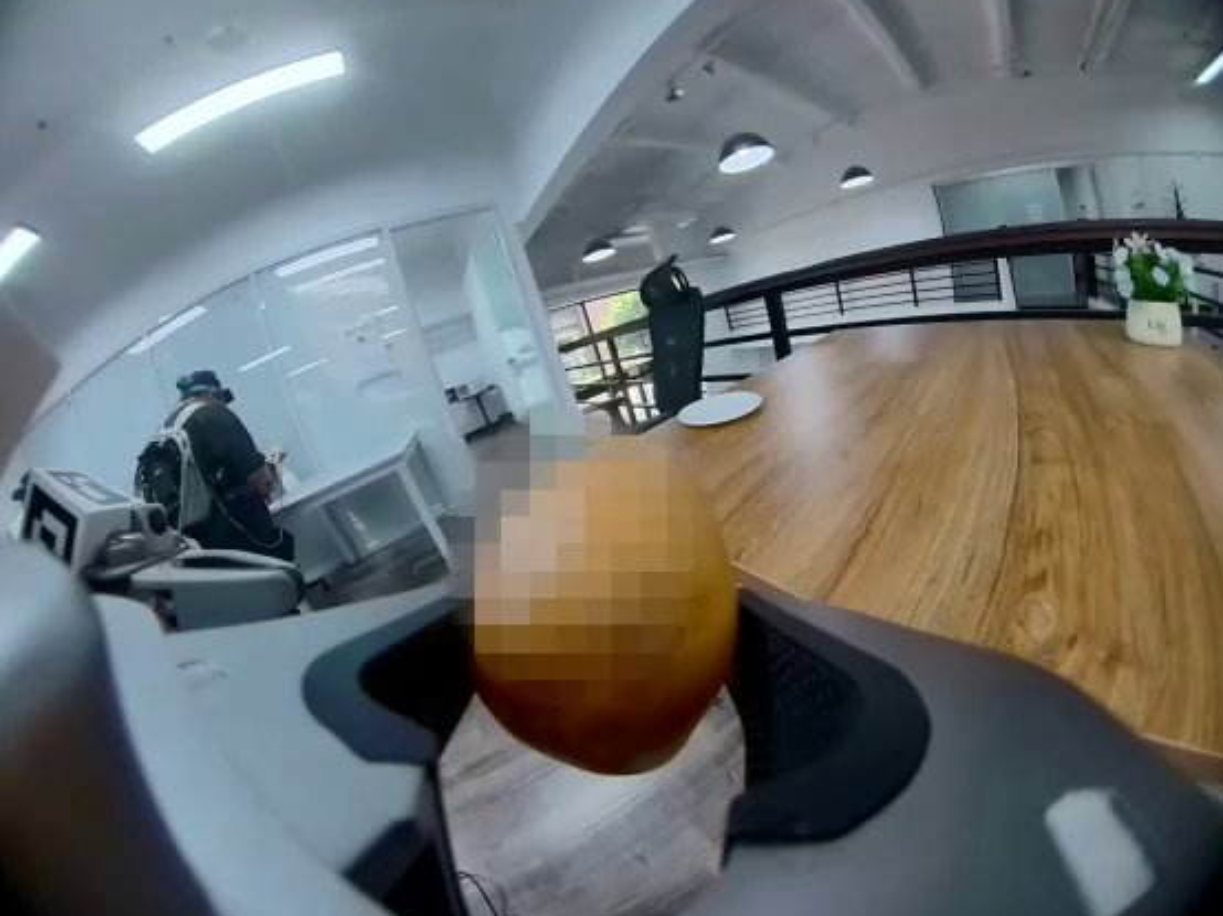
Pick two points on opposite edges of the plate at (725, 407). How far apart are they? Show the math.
True size ≈ 14.8 cm
Opposite edges: (681, 420), (760, 397)
Size in pixels = √((760 - 681)² + (420 - 397)²) = 82 px
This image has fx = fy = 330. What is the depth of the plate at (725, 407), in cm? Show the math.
Distance from the camera = focal length × true size / size in pixels = 330 × 14.8 / 82 = 59.6 cm
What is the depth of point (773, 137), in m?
3.61
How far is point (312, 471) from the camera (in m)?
2.06
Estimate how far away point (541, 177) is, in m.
2.05
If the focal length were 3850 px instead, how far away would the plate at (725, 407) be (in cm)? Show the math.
Distance from the camera = focal length × true size / size in pixels = 3850 × 14.8 / 82 = 694.9 cm
